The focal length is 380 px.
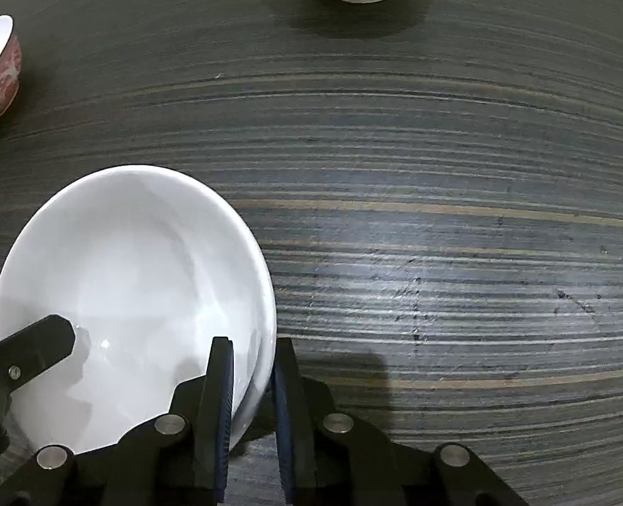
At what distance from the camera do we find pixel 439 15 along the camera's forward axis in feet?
0.67

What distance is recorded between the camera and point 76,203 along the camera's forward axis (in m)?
0.13

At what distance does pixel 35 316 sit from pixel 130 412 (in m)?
0.06

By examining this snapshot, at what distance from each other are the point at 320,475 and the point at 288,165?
145 mm

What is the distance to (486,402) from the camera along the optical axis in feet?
0.49

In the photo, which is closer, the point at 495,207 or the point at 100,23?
the point at 495,207

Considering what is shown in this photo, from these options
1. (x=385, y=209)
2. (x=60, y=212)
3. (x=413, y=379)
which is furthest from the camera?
(x=385, y=209)

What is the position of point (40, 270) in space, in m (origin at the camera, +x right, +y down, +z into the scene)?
(-0.109, 0.007, 0.129)

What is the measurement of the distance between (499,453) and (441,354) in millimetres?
56

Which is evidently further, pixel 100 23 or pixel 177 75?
pixel 100 23

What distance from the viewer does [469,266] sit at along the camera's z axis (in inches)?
6.47

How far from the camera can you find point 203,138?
0.19 meters

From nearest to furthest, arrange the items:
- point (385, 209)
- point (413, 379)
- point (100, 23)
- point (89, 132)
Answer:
point (413, 379), point (385, 209), point (89, 132), point (100, 23)

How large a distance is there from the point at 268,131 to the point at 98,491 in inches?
6.84

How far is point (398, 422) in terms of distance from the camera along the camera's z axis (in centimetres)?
15.0

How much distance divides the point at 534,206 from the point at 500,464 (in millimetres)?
121

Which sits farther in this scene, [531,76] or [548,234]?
[531,76]

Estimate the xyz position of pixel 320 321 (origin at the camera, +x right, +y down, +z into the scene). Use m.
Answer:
(0.004, 0.029, 0.164)

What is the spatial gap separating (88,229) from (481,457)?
193 mm

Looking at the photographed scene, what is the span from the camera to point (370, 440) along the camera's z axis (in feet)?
0.24

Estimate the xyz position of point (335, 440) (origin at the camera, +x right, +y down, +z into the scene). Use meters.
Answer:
(0.006, 0.039, 0.075)

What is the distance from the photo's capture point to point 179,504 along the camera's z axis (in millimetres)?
62

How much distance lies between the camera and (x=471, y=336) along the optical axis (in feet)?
0.51
